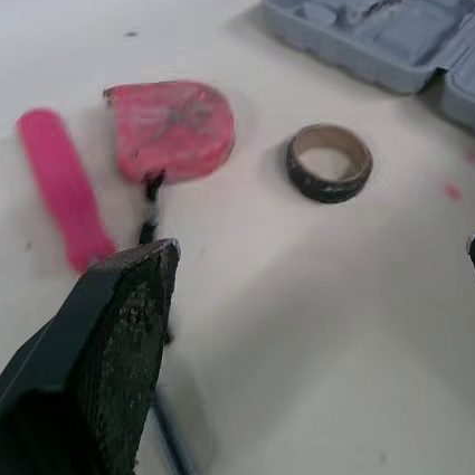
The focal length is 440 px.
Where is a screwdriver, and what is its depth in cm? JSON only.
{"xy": [64, 184], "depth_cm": 18.5}
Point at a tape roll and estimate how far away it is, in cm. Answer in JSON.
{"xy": [329, 162], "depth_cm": 21.2}
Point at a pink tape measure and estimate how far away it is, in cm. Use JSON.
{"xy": [171, 129], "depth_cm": 20.3}
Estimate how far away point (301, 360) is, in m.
0.151
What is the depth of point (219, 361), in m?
0.149
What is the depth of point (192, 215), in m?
0.188
